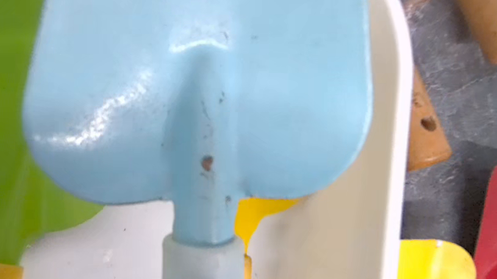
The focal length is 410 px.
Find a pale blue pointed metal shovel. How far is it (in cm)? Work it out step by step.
Position in the image: (197, 97)
Edges: (24, 126), (368, 126)
Apparent size = 368 − 24 = 344 px
Actual size ≈ 6.8 cm
Distance = focal length × actual size / apparent size = 410 × 6.8 / 344 = 8.1 cm
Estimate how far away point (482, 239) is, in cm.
20.4
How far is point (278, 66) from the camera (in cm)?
8.2
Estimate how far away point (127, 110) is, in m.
0.079
